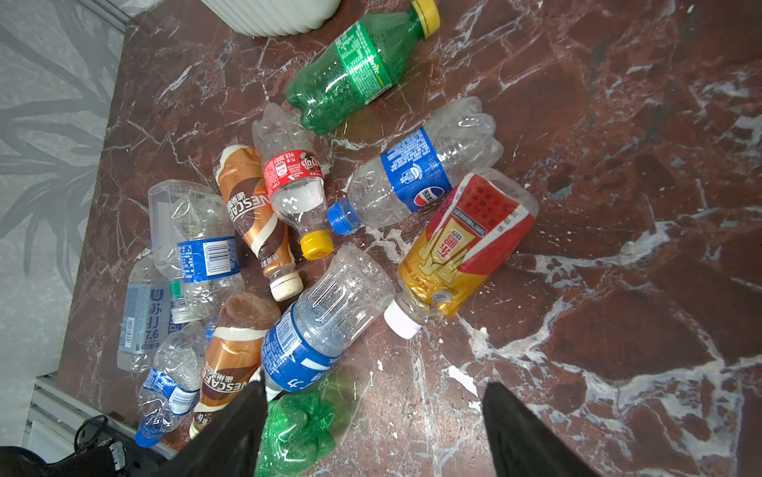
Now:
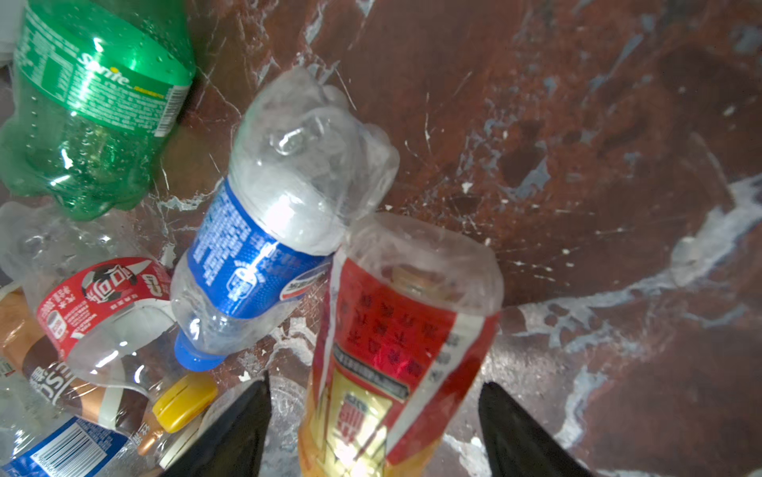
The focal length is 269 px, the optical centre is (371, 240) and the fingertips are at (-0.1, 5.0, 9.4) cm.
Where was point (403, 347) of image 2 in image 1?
[490, 213]
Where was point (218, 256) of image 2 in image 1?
[405, 159]
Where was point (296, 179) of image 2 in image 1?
[463, 137]
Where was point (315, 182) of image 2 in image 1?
[470, 143]
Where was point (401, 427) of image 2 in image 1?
[474, 250]
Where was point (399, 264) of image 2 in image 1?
[498, 181]
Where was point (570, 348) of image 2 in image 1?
[556, 285]
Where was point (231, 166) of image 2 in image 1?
[428, 124]
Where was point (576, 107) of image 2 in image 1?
[593, 165]
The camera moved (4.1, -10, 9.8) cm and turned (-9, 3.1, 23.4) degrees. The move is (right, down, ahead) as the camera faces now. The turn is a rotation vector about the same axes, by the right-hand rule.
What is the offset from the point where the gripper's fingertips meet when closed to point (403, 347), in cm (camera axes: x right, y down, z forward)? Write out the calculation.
Match in image 1: (490, 213)
Lens distortion: small
Without the rotation = (490, 213) rotated by (9, -3.1, -23.4) degrees = (449, 128)
Disparity in y = 128 - 347 = -219 px
Pixels from centre = 128 - 240 = -112 px
Depth = (focal length * move down - pixels from centre * move ahead) / disparity = (269 * (-10) - (-112) * 9.8) / (-219) = (-2690 - (-1097.6)) / (-219) = -1592.4 / (-219) = 7.3 cm
Right of the camera ≈ 0.9 cm
Down from the camera ≈ 2.7 cm
From the fingertips = (right, down, depth) - fingertips = (0.9, 2.7, 7.3) - (-0.1, 5.0, 9.4) = (1.0, -2.3, -2.1) cm
Between the fingers? no
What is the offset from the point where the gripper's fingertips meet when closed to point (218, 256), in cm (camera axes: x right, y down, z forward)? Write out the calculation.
Match in image 1: (405, 159)
Lens distortion: small, but non-square pixels can throw off triangulation
Depth ≈ 10.3 cm
Right of the camera = (x - centre x) * depth / focal length = (218 - 371) * 10.3 / 269 = -5.9 cm
Down from the camera = (y - centre y) * depth / focal length = (256 - 240) * 10.3 / 269 = 0.6 cm
From the fingertips = (right, down, depth) - fingertips = (-5.9, 0.6, 10.3) - (-0.1, 5.0, 9.4) = (-5.8, -4.4, 0.9) cm
Between the fingers? no
